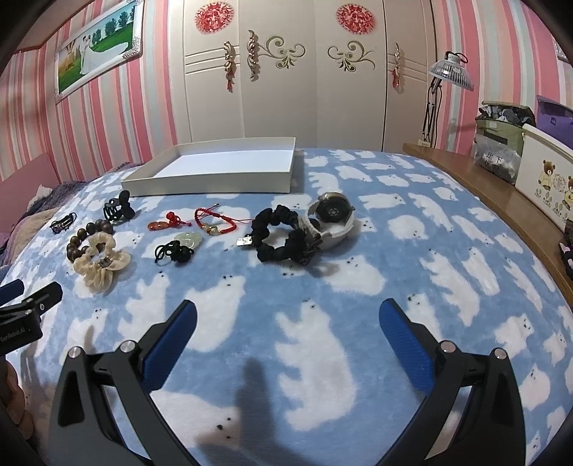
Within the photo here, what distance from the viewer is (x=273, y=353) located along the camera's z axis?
0.462 feet

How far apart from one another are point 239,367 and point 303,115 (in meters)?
1.228

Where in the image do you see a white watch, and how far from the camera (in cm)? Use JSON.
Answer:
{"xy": [331, 219], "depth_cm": 27.0}

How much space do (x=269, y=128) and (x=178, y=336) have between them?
122.5cm

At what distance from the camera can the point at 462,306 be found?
15.6cm

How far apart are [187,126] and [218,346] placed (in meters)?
1.283

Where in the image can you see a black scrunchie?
[283, 233]

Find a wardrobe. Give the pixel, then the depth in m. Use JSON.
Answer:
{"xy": [286, 71], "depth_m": 0.935}

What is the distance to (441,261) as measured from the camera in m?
0.205

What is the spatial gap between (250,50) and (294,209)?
1.094 metres

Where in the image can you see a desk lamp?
(449, 70)

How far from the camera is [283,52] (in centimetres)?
86.7

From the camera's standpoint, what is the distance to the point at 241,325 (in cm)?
15.9

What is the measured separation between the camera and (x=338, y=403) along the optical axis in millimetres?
108

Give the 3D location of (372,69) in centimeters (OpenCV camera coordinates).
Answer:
(48.4, -93.4, 91.0)

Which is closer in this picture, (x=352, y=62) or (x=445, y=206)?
(x=445, y=206)

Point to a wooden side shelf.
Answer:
(482, 183)

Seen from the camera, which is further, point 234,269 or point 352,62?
point 352,62

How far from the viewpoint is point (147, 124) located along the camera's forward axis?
150.7 centimetres

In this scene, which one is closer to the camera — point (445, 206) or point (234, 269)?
point (234, 269)

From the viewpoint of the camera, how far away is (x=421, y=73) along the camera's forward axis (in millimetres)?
897

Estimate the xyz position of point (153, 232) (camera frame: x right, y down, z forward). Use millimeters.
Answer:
(-182, -4, 260)

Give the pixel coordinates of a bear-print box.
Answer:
(548, 179)
